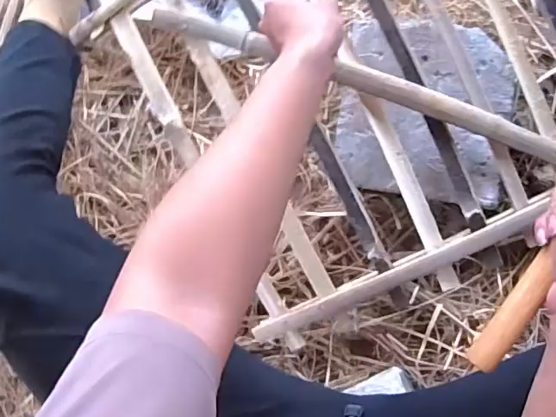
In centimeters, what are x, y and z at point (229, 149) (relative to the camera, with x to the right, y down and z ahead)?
(-3.3, -4.0, 36.0)

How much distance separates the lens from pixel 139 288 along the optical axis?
298 millimetres

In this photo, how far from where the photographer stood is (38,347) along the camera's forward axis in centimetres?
40.3

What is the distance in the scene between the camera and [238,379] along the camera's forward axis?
1.510 feet

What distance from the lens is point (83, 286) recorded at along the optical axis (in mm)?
428

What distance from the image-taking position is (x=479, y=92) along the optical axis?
0.533 meters

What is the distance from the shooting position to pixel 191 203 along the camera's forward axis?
12.96 inches

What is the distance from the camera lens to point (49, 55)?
0.618 metres

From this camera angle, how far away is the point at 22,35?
0.617 meters

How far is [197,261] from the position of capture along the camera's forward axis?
0.313 metres
